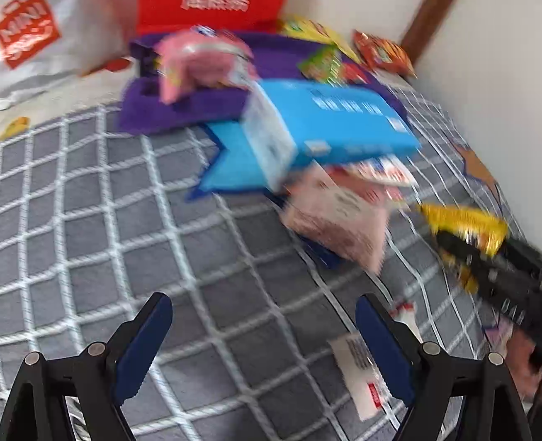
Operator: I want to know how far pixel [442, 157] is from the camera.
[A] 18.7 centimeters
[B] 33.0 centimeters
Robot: B
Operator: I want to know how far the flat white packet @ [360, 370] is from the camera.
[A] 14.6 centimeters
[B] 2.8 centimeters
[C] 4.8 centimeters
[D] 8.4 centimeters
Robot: A
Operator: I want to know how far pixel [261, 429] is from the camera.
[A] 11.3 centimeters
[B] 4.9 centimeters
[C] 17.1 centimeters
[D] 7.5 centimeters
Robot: A
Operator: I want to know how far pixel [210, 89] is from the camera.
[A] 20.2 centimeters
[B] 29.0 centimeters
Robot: A
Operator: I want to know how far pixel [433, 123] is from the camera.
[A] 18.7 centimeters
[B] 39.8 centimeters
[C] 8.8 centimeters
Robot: B
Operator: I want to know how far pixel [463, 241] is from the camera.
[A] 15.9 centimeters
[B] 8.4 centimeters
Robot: A
